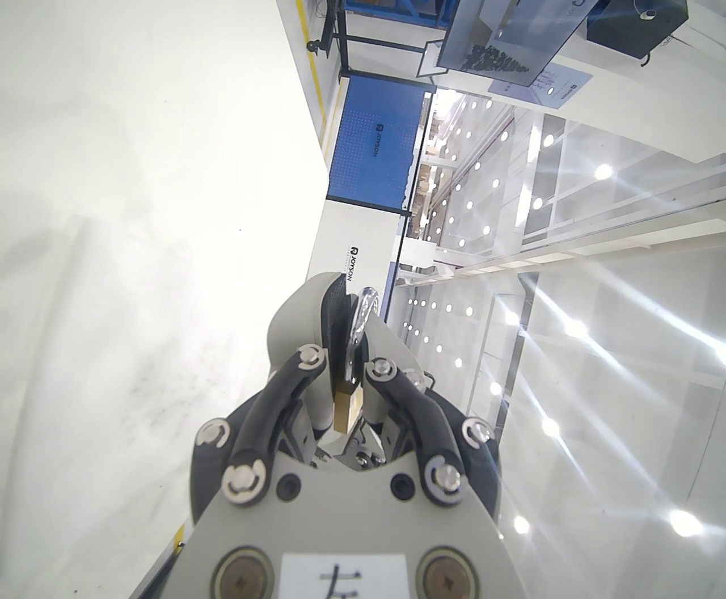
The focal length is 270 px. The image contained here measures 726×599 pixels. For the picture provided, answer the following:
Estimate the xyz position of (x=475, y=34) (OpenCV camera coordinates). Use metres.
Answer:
(0.809, -1.757, 1.671)

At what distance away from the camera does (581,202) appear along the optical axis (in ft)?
11.695

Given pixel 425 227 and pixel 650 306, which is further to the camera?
pixel 425 227

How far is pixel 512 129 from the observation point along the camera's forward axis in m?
4.728

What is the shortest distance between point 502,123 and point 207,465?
20.946 feet

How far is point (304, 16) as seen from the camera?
1.710m

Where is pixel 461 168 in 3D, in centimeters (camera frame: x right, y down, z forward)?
(239.6, -290.3, 590.9)

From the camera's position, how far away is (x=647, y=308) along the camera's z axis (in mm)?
2956

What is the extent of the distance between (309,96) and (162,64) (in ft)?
8.122

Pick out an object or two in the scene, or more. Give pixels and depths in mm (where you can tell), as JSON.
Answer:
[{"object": "blue panel", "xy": [373, 154], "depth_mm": 2806}, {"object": "lock", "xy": [346, 408]}]

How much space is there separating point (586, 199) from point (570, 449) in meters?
3.398

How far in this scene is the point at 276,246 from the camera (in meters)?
0.413

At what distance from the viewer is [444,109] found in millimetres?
5007

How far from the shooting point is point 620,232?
3067mm

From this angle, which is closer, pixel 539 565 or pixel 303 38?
pixel 303 38

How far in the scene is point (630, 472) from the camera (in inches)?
111.31

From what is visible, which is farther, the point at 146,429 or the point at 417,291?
the point at 417,291

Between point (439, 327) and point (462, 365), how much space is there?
3.938ft
